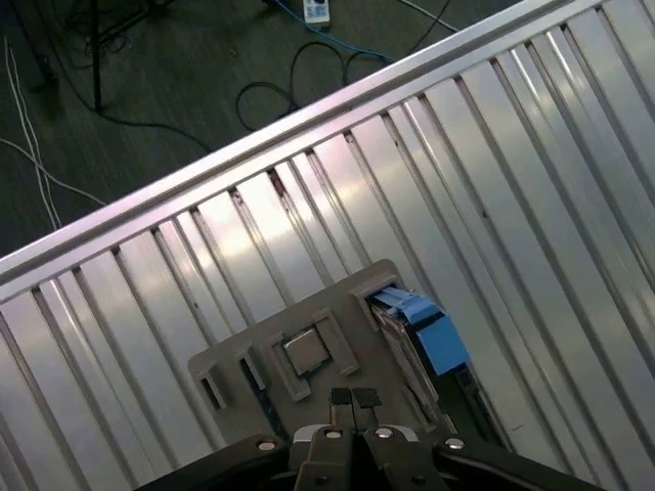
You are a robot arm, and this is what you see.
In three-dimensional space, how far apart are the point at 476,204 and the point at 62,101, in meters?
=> ~1.31 m
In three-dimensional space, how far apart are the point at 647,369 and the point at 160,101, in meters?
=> ~1.29 m
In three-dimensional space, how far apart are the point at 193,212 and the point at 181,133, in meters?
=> ~0.95 m
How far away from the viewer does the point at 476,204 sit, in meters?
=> ~0.39 m
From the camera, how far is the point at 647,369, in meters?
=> ~0.38 m
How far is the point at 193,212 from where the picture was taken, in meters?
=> ~0.38 m
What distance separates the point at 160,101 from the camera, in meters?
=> ~1.22 m
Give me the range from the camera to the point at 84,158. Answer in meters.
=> ~1.21 m
